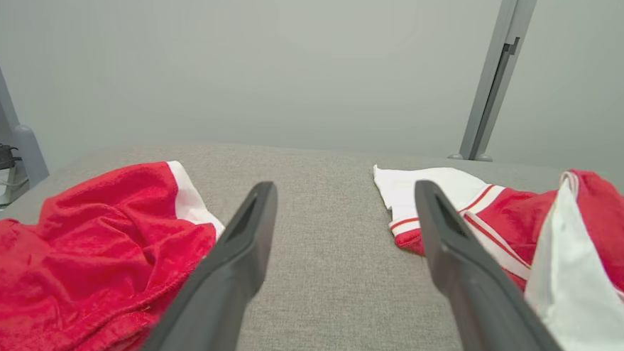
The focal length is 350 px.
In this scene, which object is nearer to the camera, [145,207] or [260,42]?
[145,207]

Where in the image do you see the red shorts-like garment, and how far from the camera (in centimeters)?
(42, 279), 22.4 centimeters

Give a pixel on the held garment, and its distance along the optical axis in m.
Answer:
[615,276], 0.202 m

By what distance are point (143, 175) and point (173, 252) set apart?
67mm

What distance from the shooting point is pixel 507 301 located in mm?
63

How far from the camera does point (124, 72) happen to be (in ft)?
2.340

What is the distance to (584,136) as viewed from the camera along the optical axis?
0.726 metres

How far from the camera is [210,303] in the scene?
70mm

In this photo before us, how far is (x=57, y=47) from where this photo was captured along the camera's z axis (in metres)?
0.692

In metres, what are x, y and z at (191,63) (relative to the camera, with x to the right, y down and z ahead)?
(-0.231, -0.217, 0.696)

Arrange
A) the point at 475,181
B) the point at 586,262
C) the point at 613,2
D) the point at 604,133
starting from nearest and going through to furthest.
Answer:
the point at 586,262 < the point at 475,181 < the point at 613,2 < the point at 604,133

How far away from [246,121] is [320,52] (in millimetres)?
214

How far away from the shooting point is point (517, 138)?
29.37 inches

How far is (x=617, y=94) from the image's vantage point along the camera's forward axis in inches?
26.33

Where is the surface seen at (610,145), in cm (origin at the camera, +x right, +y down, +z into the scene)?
(70.0, -7.0, 73.0)

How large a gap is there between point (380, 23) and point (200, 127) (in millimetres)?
426

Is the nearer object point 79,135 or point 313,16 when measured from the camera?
point 313,16

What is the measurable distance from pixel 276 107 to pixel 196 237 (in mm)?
491

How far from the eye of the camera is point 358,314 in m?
0.247
